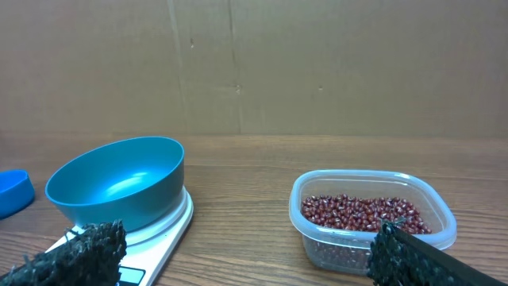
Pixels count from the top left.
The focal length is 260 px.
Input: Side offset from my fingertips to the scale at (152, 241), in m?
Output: 0.122 m left.
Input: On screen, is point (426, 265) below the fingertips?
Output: Yes.
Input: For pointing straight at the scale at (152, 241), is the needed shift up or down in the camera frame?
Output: Down.
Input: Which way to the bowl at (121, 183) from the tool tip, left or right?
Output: Left.
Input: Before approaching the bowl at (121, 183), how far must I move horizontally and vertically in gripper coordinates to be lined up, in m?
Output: 0.204 m left / 0.152 m down.
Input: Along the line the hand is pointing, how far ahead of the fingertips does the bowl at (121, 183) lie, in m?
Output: 0.261 m.
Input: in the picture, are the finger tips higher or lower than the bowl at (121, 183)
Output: Lower.
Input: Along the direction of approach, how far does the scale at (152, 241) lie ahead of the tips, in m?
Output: 0.161 m.
